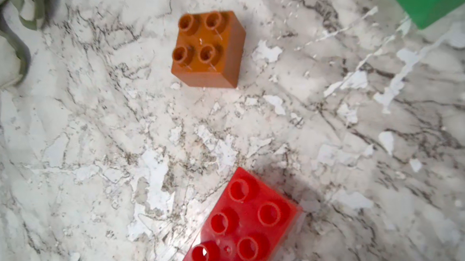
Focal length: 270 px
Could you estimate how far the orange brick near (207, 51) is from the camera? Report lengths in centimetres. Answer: about 13.8 centimetres
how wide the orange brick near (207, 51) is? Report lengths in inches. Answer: about 1.4 inches
